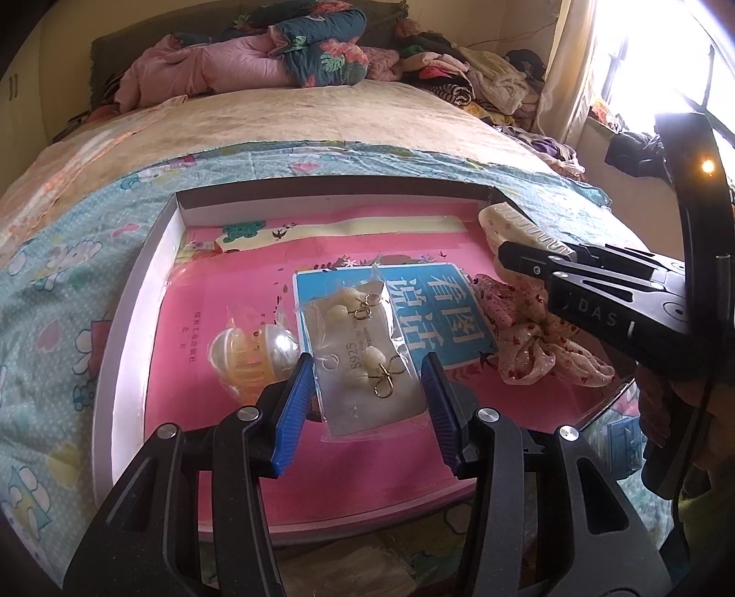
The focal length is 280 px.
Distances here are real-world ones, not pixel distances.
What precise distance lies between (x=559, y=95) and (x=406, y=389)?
6.579 ft

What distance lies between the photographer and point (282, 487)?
100 millimetres

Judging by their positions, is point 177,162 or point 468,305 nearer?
point 468,305

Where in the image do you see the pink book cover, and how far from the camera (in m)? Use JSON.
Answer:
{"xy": [221, 294], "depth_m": 0.166}

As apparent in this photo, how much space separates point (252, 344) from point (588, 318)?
0.445 ft

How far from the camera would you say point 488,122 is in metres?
1.29

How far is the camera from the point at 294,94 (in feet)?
2.22

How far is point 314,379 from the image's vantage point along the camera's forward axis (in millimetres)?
107

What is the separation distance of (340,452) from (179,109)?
974 millimetres

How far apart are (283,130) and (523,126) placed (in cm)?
163.3

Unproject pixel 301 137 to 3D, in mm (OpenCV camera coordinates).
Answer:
(-99, -237, 378)

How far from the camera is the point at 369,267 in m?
0.20

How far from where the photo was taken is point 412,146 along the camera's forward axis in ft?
1.40

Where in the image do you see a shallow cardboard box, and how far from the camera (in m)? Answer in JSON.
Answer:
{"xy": [138, 322], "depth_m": 0.121}

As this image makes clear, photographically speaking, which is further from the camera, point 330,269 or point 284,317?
point 330,269

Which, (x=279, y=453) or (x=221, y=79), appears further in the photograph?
(x=221, y=79)

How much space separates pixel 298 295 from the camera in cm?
17.1

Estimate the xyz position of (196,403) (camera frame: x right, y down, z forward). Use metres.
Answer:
(-0.087, 0.057, 0.118)

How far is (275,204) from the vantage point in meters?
0.22
